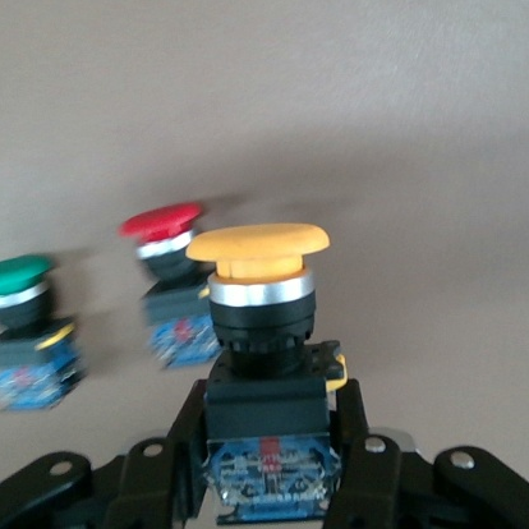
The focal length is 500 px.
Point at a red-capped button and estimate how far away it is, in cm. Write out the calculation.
Location: (165, 222)
Edges: (121, 234), (200, 214)
Span in the image = √((200 − 121)² + (234 − 214)²) = 81 px
Real span ≈ 3.9 cm
Depth = focal length × real span / span in the image = 500 × 3.9 / 81 = 24.1 cm
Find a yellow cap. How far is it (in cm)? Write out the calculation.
Location: (258, 253)
Edges: (187, 253), (309, 253)
Span in the image = 309 − 187 = 122 px
Real span ≈ 3.4 cm
Depth = focal length × real span / span in the image = 500 × 3.4 / 122 = 13.9 cm
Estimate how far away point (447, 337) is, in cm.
26.3
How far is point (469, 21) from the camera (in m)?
0.231
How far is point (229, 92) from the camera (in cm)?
24.8
